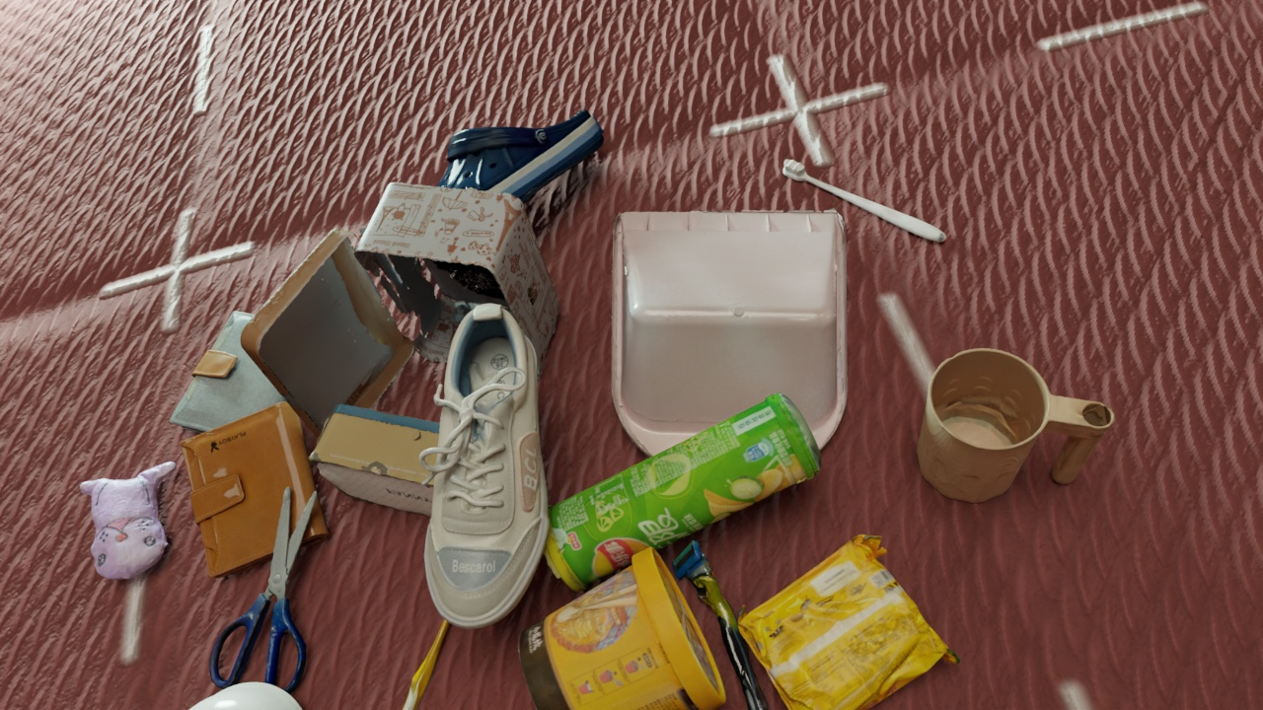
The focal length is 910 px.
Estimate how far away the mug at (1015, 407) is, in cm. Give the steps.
Edge pixels: (921, 421), (1114, 419)
True size parallel to the image plane ≈ 14.7 cm
Size in pixels = √((1114 − 921)² + (421 − 419)²) = 193 px
Depth = focal length × true size / size in pixels = 910 × 14.7 / 193 = 69.3 cm
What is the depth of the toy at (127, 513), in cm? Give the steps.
Edge pixels: (127, 479), (127, 580)
True size parallel to the image plane ≈ 9.0 cm
Size in pixels = 580 − 479 = 101 px
Depth = focal length × true size / size in pixels = 910 × 9.0 / 101 = 81.1 cm
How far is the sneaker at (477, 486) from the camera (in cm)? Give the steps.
Edge pixels: (477, 304), (490, 625)
True size parallel to the image plane ≈ 23.6 cm
Size in pixels = √((490 − 477)² + (625 − 304)²) = 321 px
Depth = focal length × true size / size in pixels = 910 × 23.6 / 321 = 66.9 cm
